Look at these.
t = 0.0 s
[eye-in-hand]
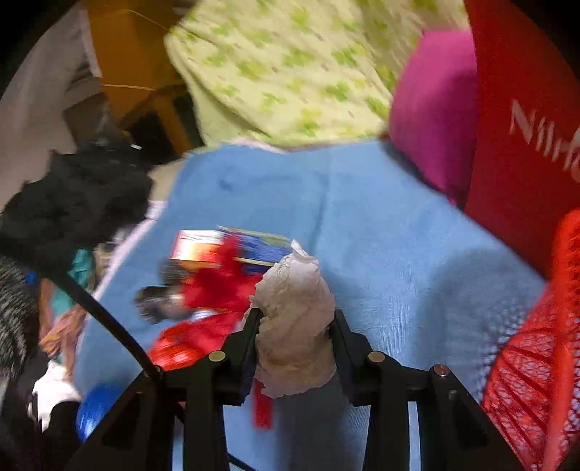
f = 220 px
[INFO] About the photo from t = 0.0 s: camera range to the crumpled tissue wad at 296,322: 9 cm
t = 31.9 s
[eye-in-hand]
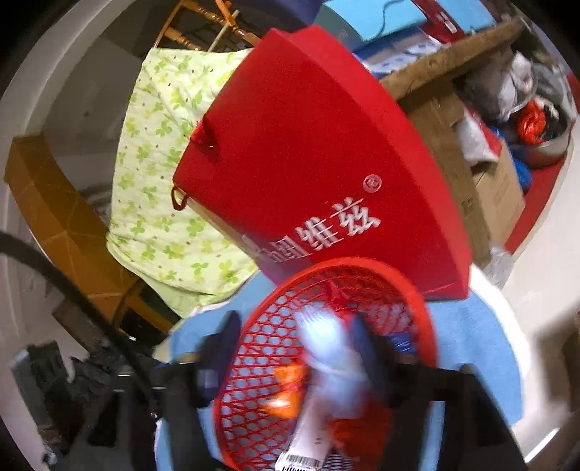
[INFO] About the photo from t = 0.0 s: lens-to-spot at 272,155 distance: 61 cm
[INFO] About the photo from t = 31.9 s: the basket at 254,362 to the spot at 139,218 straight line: 123 cm
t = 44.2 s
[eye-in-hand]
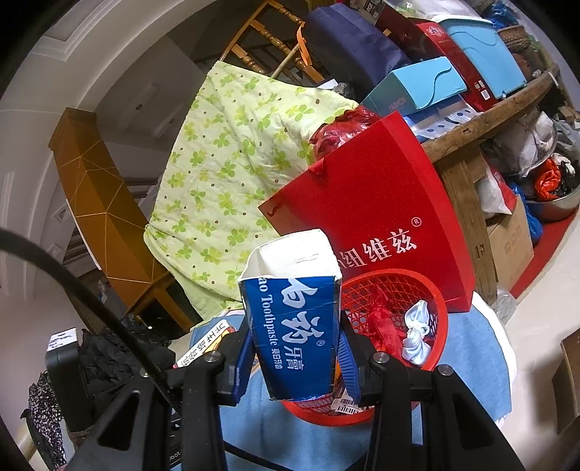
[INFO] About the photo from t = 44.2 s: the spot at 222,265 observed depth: 125 cm
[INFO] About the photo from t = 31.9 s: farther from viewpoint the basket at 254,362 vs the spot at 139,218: the spot at 139,218
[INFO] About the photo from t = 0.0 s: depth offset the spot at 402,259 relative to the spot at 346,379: 17 cm
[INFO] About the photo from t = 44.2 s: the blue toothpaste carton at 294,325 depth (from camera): 9 cm
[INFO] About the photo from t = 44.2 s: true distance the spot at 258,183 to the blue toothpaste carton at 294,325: 120 cm
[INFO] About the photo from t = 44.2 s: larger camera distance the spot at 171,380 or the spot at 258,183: the spot at 258,183
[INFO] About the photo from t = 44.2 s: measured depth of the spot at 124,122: 201 cm
